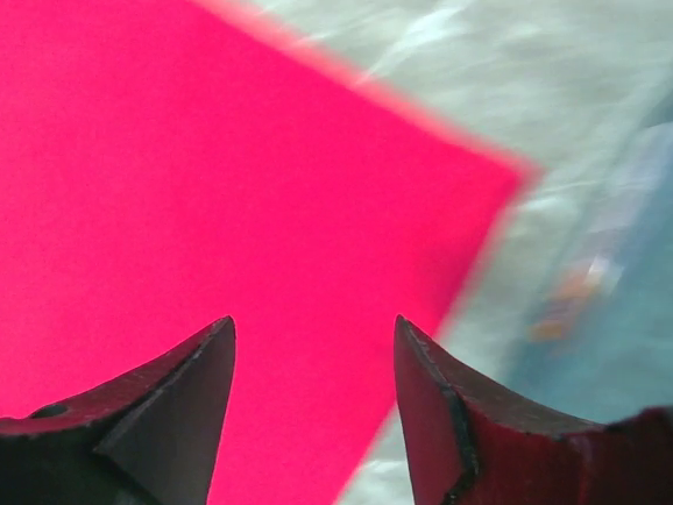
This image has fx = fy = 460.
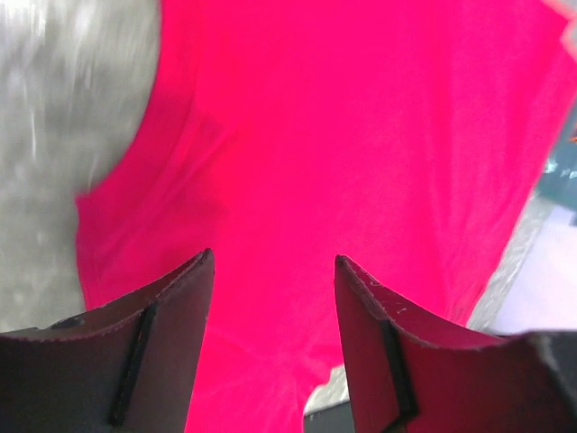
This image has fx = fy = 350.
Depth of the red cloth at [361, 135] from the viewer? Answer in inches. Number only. 10.7
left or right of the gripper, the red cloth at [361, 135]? right
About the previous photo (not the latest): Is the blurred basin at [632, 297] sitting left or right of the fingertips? right
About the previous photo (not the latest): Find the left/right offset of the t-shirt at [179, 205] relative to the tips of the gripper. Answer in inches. 3.3 to the left
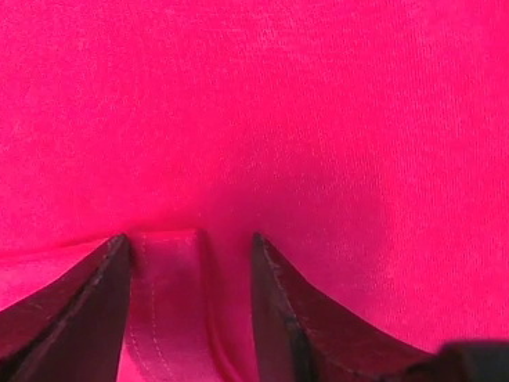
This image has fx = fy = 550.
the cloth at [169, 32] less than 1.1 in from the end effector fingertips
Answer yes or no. no
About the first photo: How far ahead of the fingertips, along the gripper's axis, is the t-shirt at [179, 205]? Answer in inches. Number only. 4.7
